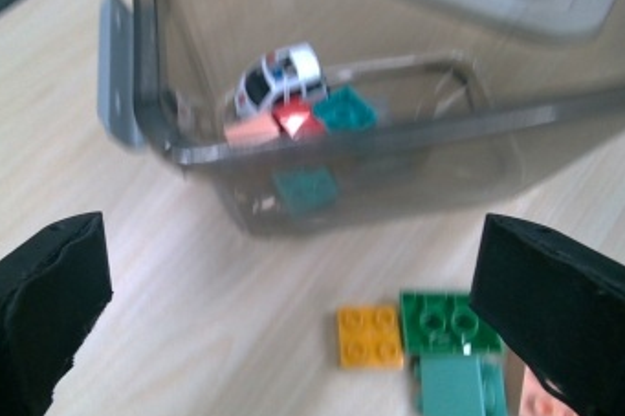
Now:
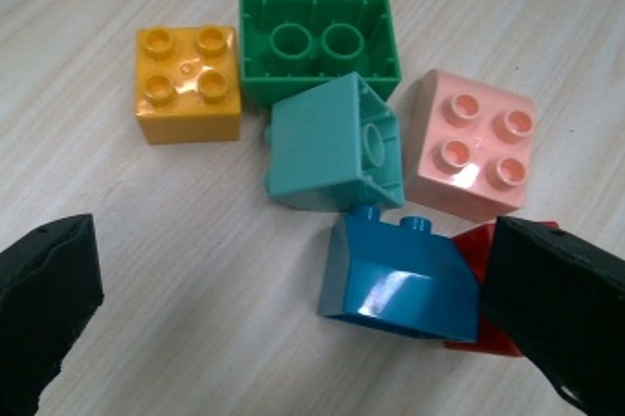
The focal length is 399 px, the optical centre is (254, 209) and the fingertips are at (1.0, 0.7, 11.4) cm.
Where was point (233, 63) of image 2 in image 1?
[398, 335]
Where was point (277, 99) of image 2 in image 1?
[423, 357]
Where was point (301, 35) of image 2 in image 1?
[439, 318]
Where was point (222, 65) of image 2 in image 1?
[391, 336]
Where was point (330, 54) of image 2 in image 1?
[457, 328]
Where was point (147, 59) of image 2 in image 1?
[347, 330]
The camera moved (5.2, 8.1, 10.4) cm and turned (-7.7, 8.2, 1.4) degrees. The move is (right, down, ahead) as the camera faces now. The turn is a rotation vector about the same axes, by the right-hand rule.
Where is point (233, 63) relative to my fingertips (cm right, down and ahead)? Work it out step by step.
Same point in image 1: (398, 335)
Lens distortion: small
Corrected for the turn = (398, 335) rotated by (7.7, -8.2, -1.4) degrees = (335, 272)
Shift in y = 272 - 63 = 209 px
Pixels from centre = 272 - 209 = 63 px
Depth = (focal length · move down - pixels from centre · move ahead) / shift = (399 · 8.1 - 63 · 10.4) / 209 = (3231.9 - 655.2) / 209 = 2576.7 / 209 = 12.3 cm
Right of the camera = (x - centre x) · depth / focal length = (233 - 254) · 12.3 / 399 = -0.6 cm
Down from the camera = (y - centre y) · depth / focal length = (63 - 209) · 12.3 / 399 = -4.5 cm
From the fingertips = (right, down, depth) - fingertips = (-0.6, -4.5, 12.3) - (1.0, 0.7, 11.4) = (-1.6, -5.2, 0.9) cm
Between the fingers? no
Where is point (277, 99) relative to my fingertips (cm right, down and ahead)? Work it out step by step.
Same point in image 1: (423, 357)
Lens distortion: small
Corrected for the turn = (423, 357) rotated by (7.7, -8.2, -1.4) degrees = (357, 290)
Shift in y = 290 - 99 = 191 px
Pixels from centre = 290 - 209 = 81 px
Depth = (focal length · move down - pixels from centre · move ahead) / shift = (399 · 8.1 - 81 · 10.4) / 191 = (3231.9 - 842.4) / 191 = 2389.5 / 191 = 12.5 cm
Right of the camera = (x - centre x) · depth / focal length = (277 - 254) · 12.5 / 399 = 0.7 cm
Down from the camera = (y - centre y) · depth / focal length = (99 - 209) · 12.5 / 399 = -3.4 cm
From the fingertips = (right, down, depth) - fingertips = (0.7, -3.4, 12.5) - (1.0, 0.7, 11.4) = (-0.3, -4.1, 1.1) cm
Between the fingers? no
